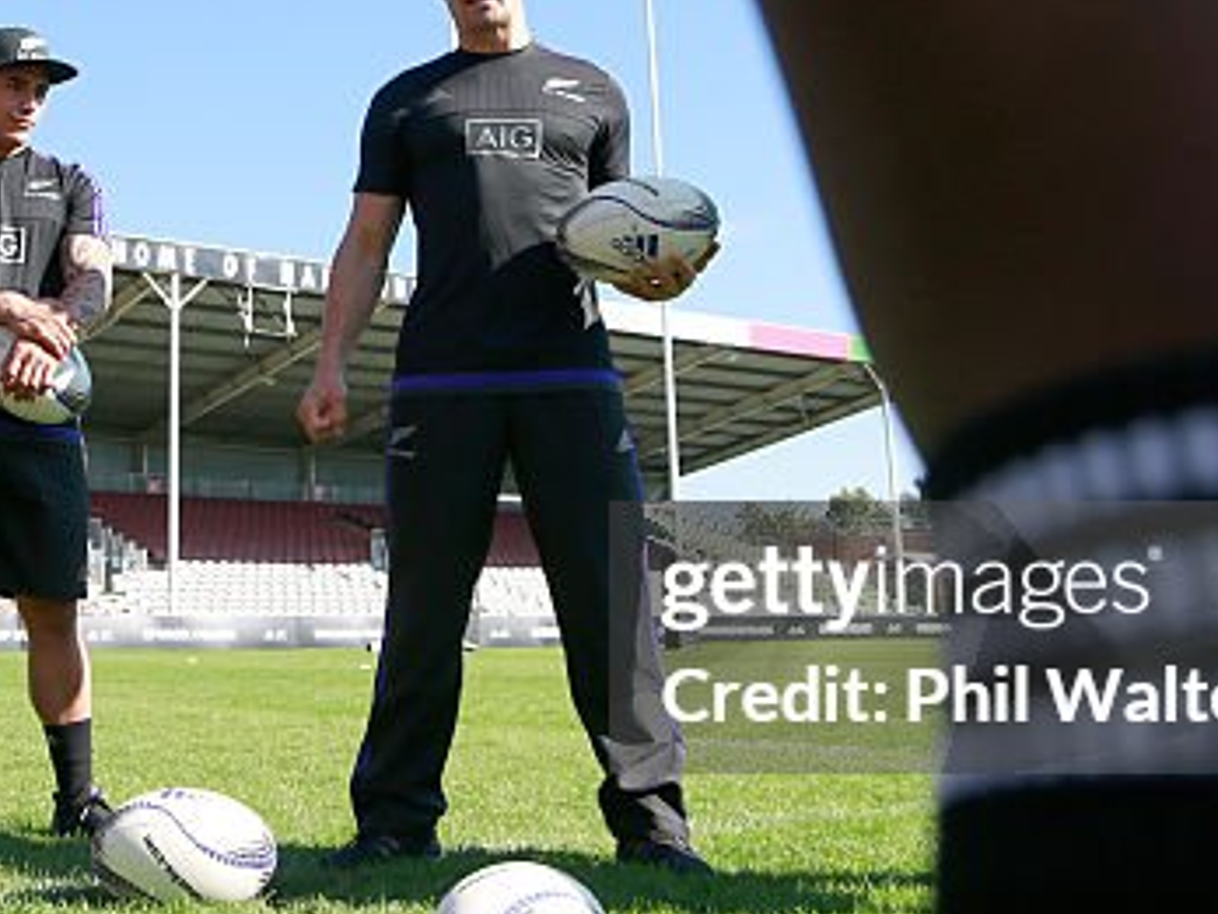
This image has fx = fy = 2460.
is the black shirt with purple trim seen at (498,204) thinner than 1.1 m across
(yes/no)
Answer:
yes
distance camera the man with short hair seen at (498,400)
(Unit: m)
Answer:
4.67 m
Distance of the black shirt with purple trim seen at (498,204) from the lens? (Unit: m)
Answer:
4.71 m
